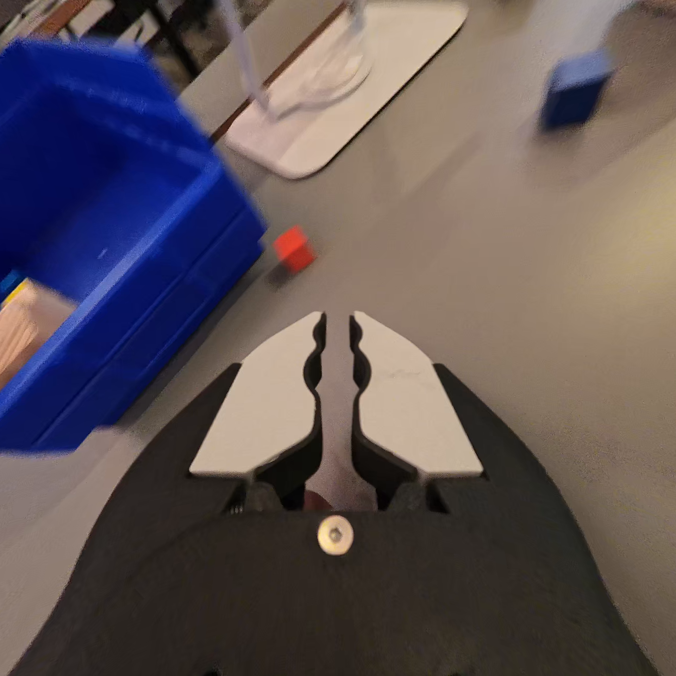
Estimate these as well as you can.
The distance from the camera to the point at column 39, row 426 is 6.5 inches.
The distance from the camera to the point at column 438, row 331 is 6.6 inches.
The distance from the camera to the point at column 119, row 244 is 10.7 inches.
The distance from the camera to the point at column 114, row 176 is 12.8 inches.
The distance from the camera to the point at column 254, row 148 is 11.7 inches.
